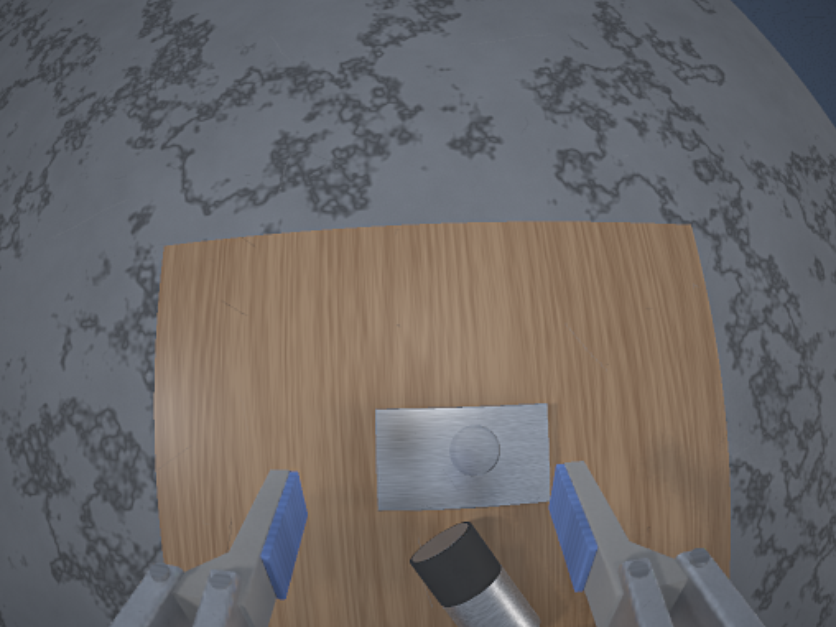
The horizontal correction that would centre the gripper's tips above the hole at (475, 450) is 2.8 centimeters.
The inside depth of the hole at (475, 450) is 0.4 centimeters.
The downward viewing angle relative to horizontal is 75 deg.
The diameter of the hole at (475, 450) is 2.4 centimeters.
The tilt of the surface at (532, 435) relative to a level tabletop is 0 deg.
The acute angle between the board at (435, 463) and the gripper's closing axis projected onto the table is 0 deg.
